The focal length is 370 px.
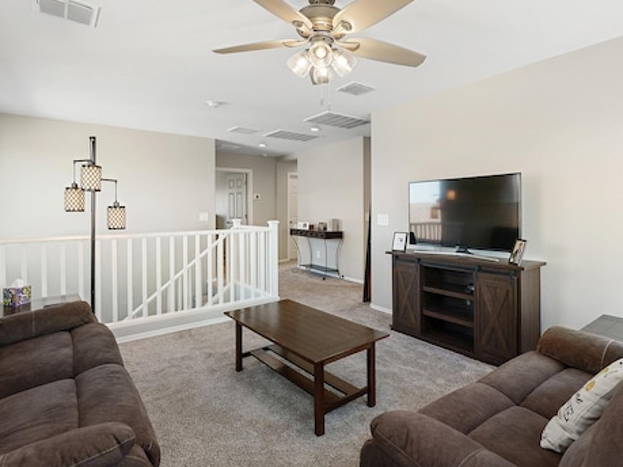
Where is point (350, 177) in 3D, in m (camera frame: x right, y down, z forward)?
(0.71, -0.99, 6.30)

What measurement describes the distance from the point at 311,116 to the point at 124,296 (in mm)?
3887

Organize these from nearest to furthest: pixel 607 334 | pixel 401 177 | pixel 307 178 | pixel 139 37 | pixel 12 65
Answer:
pixel 607 334
pixel 139 37
pixel 12 65
pixel 401 177
pixel 307 178

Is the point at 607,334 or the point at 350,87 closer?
the point at 607,334

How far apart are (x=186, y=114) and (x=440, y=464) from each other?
4743 mm

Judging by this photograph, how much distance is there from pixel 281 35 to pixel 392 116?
6.76ft

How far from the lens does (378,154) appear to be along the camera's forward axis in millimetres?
4457

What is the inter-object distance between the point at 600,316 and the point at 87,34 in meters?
4.24

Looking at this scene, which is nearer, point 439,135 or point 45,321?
point 45,321

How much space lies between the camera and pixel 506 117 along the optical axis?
317 centimetres

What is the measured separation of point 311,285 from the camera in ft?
20.2

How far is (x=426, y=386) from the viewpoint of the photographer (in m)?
2.64

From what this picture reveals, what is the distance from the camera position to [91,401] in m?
1.55

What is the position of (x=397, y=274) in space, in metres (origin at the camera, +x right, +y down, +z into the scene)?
(0.89, 0.42, 3.75)

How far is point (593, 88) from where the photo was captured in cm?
263

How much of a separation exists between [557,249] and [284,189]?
643 centimetres

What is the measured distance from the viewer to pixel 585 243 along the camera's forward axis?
9.13 feet

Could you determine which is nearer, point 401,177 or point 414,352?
point 414,352

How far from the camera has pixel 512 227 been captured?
293cm

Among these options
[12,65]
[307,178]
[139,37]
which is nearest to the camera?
[139,37]

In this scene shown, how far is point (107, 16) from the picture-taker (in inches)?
92.0

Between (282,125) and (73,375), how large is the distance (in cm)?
414

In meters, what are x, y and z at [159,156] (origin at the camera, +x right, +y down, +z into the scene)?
(-2.39, -1.23, 5.91)
